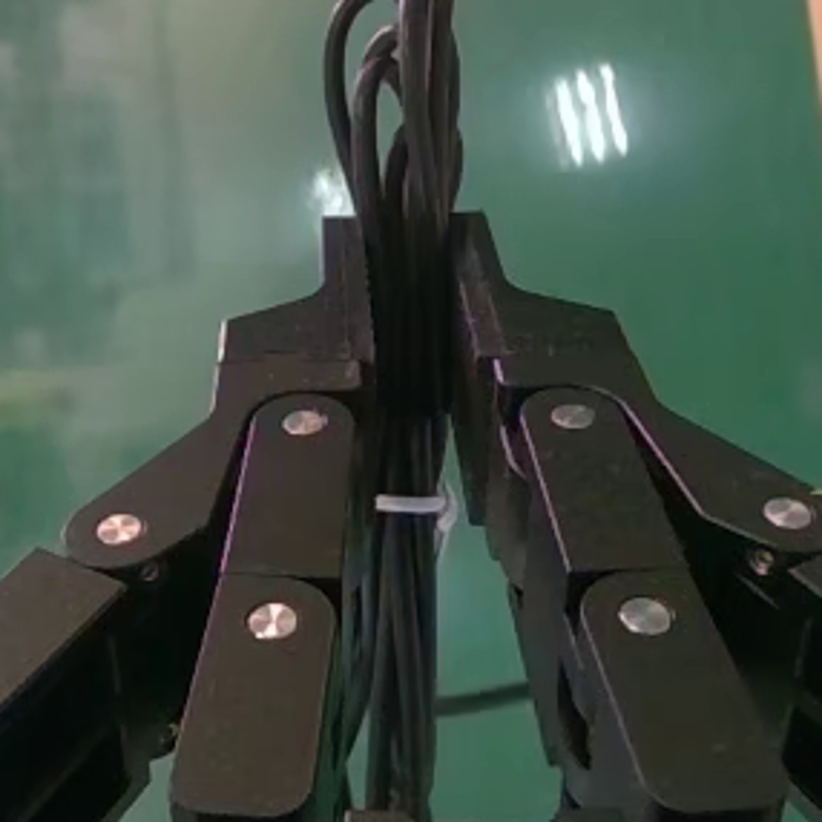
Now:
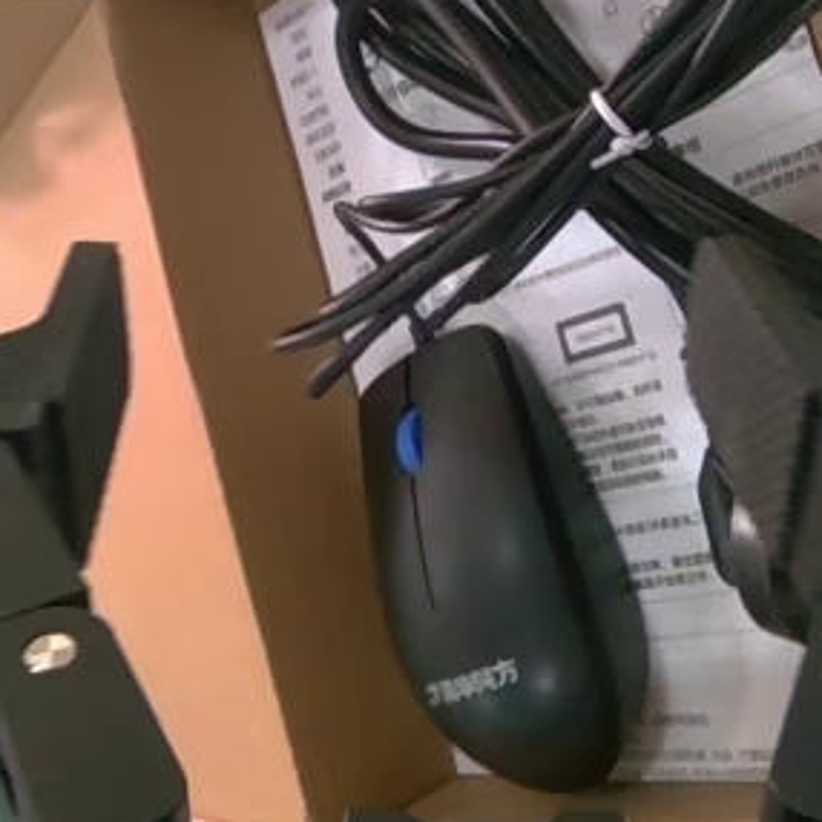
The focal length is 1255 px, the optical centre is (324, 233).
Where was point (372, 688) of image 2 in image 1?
out of view
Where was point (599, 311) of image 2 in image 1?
out of view
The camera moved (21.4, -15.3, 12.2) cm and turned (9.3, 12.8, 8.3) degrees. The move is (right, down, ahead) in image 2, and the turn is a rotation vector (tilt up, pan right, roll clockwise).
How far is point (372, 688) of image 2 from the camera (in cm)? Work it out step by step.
Same point in image 1: out of view, so can't triangulate
Depth ≈ 32.8 cm
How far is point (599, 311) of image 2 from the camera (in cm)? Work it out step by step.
Same point in image 1: out of view, so can't triangulate
Depth ≈ 29.4 cm
